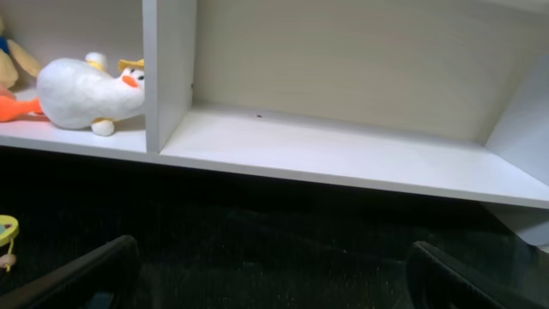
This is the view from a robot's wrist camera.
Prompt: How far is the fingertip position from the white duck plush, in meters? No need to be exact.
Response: The fingertips are 0.29 m from the white duck plush.

